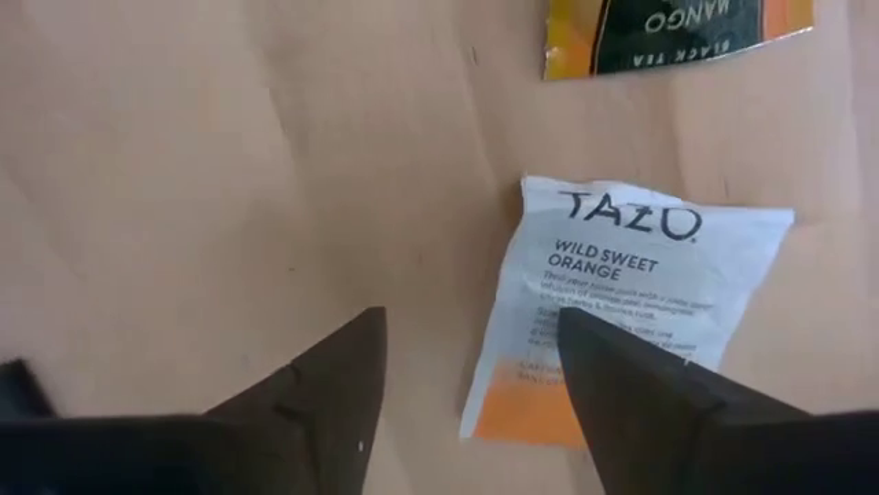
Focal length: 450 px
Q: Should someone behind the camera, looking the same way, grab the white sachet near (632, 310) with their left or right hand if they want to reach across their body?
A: left
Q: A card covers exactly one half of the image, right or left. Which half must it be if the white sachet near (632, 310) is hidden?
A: right
